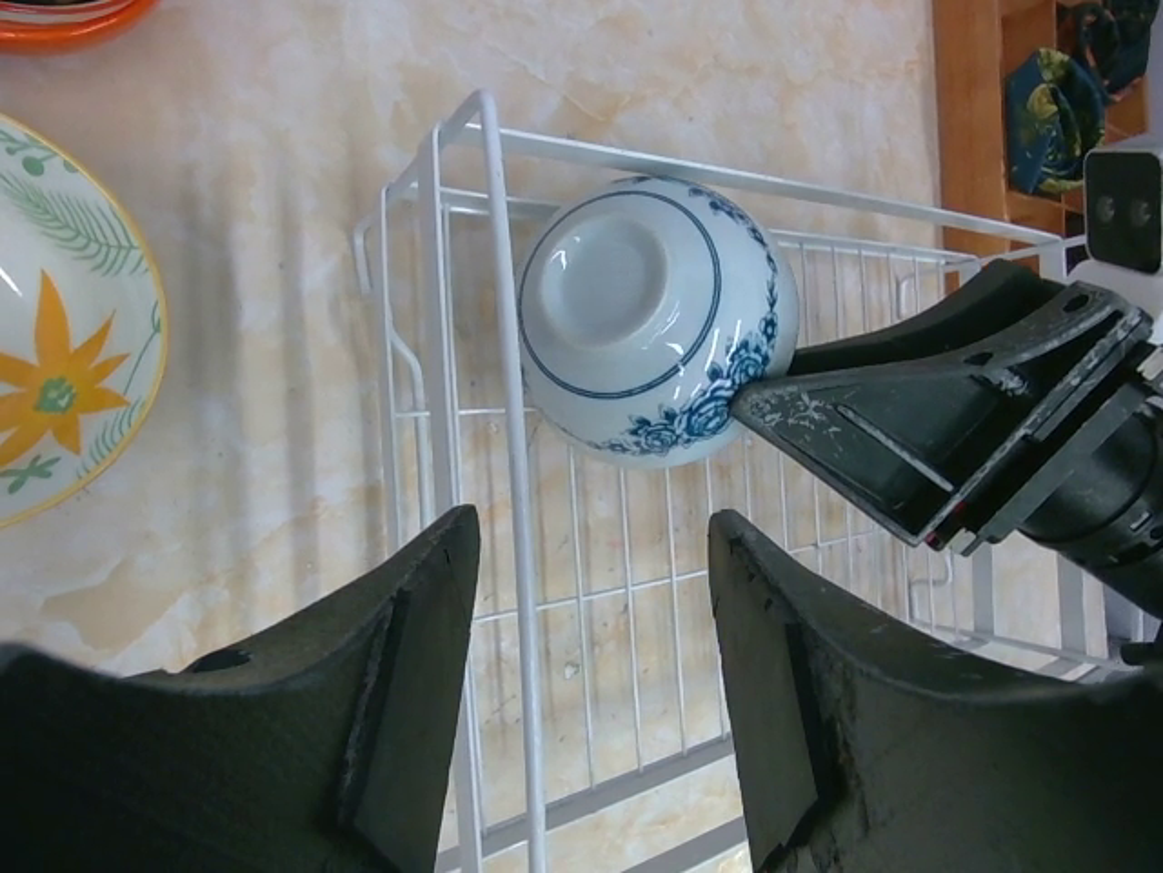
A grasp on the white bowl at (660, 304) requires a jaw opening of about 8.6 centimeters.
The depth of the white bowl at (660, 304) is 22.9 centimeters.
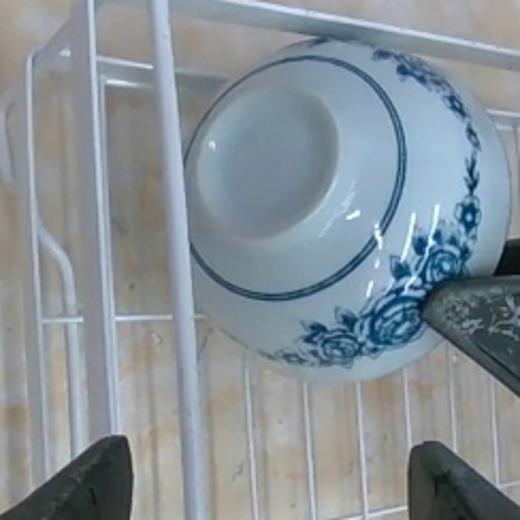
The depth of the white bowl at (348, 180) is 22.8 centimeters.
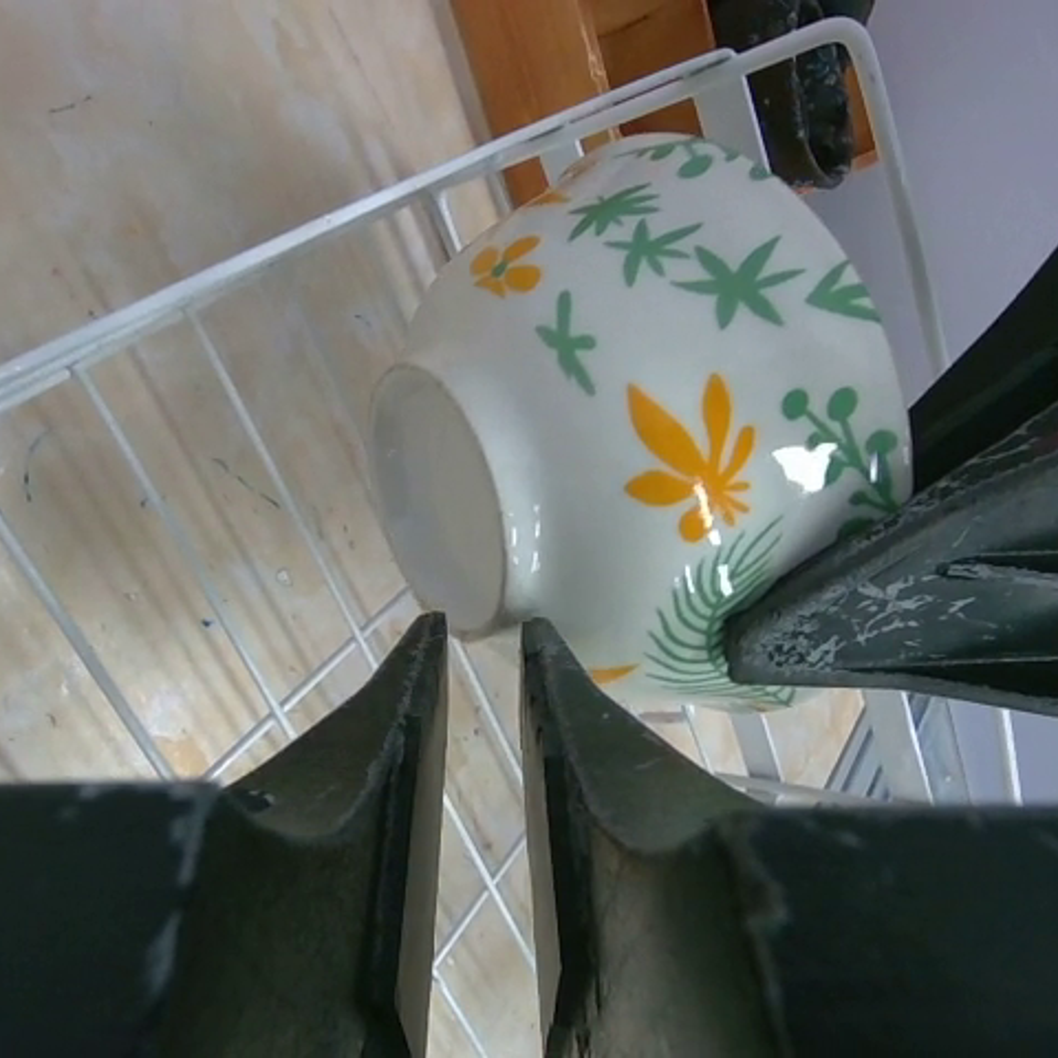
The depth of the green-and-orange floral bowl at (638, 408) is 13.0 centimeters.
